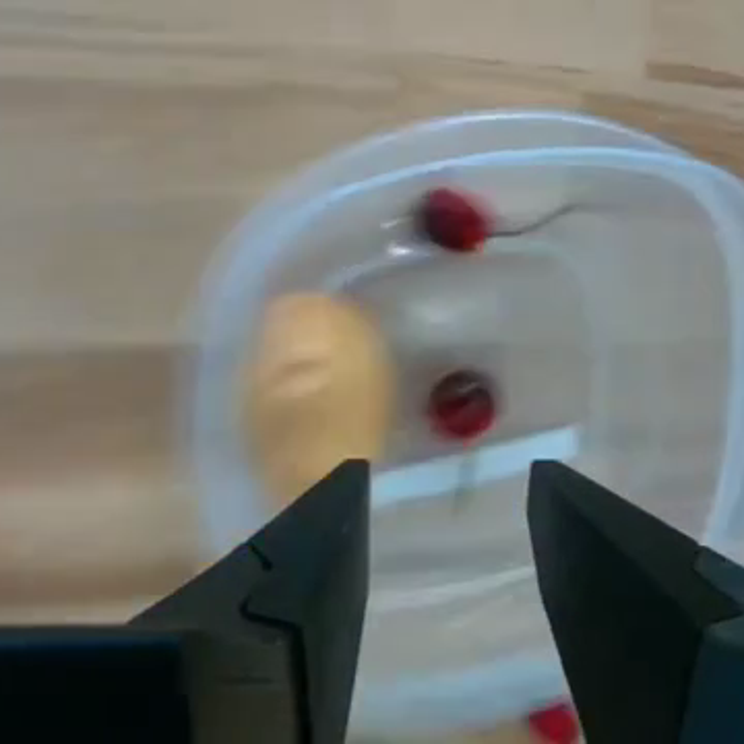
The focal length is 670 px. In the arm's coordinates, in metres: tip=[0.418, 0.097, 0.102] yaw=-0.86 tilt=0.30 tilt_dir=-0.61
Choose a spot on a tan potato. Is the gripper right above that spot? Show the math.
Tan potato: at (321, 368)
Where the gripper would land: (361, 380)
Error right in the picture ≈ -0.011 m
Error up in the picture ≈ 0.004 m
Picture right, in the arm's axes = (cos(yaw), sin(yaw)) = (cos(-0.86), sin(-0.86)) = (0.652, -0.758)
Picture up, in the arm's axes = (-sin(yaw), cos(yaw)) = (0.758, 0.652)
Move = error right × picture right + error up × picture up = -0.011 × (0.652, -0.758) + 0.004 × (0.758, 0.652) = (-0.004, 0.011) m
Goal = tip + move = (0.418, 0.097) + (-0.004, 0.011) = (0.414, 0.108) m
Length of the move = √((-0.004)² + 0.011²) = 0.012 m
Lined up (within 0.02 m)? 0.012 < 0.02, so yes
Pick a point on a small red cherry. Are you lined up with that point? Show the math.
Small red cherry: at (449, 213)
Where the gripper would land: (361, 380)
Error right in the picture ≈ 0.037 m
Error up in the picture ≈ 0.042 m
Picture right, in the arm's axes = (cos(yaw), sin(yaw)) = (cos(-0.86), sin(-0.86)) = (0.652, -0.758)
Picture up, in the arm's axes = (-sin(yaw), cos(yaw)) = (0.758, 0.652)
Move = error right × picture right + error up × picture up = 0.037 × (0.652, -0.758) + 0.042 × (0.758, 0.652) = (0.056, -0.001) m
Goal = tip + move = (0.418, 0.097) + (0.056, -0.001) = (0.474, 0.096) m
Length of the move = √(0.056² + (-0.001)²) = 0.056 m
Lined up (within 0.02 m)? 0.056 ≥ 0.02, so no
